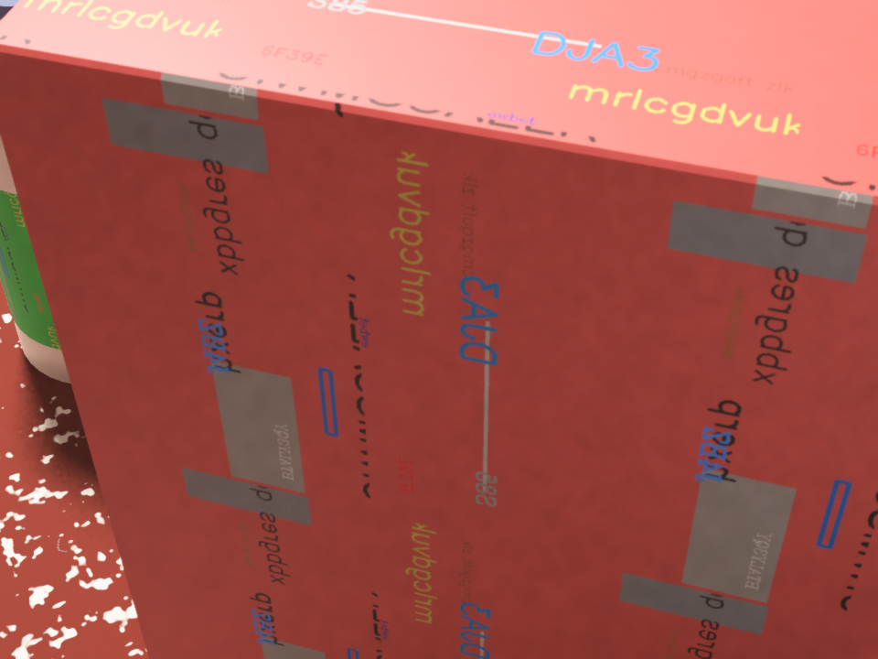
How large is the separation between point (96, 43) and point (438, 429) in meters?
0.081

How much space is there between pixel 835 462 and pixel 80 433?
273 mm

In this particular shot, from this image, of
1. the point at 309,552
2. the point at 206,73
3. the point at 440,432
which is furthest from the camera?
the point at 309,552

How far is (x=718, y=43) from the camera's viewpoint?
203mm

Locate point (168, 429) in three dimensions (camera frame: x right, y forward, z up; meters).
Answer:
(-0.049, 0.256, -0.018)

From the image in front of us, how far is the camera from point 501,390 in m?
0.223

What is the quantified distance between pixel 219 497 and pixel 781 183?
131 mm

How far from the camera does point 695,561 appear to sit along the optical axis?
9.36 inches

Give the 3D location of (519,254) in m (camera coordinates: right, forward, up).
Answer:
(0.011, 0.202, 0.011)

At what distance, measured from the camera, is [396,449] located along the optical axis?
241 millimetres

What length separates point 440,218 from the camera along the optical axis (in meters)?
0.201

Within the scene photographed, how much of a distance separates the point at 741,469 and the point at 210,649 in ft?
0.458

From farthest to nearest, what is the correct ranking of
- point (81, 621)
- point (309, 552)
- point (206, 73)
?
point (81, 621)
point (309, 552)
point (206, 73)

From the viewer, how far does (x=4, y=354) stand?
1.481 feet

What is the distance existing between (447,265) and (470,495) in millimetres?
52

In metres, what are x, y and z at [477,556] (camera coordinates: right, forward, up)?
(0.007, 0.255, -0.041)

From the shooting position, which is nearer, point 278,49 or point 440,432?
point 278,49

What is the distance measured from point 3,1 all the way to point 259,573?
172 millimetres

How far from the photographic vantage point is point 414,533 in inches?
10.07

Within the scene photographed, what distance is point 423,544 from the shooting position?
10.13 inches

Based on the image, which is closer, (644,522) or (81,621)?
(644,522)

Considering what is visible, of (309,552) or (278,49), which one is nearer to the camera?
(278,49)

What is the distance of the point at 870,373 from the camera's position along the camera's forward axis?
0.198 m
